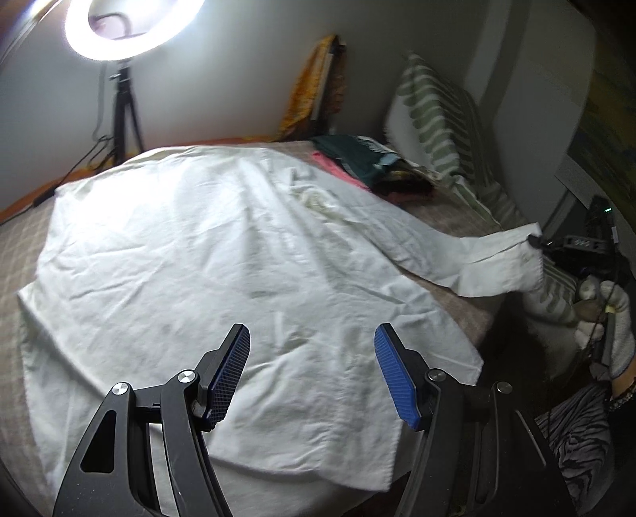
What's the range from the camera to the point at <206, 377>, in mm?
Close to 72 millimeters.
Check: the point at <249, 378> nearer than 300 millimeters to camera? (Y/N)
Y
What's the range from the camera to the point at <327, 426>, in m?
Around 0.145 meters.
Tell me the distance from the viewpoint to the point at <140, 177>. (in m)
The depth is 0.293 meters.
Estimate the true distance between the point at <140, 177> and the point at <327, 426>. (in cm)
That's roughly 40.1 centimeters.
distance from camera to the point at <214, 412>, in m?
That's 0.064 meters.
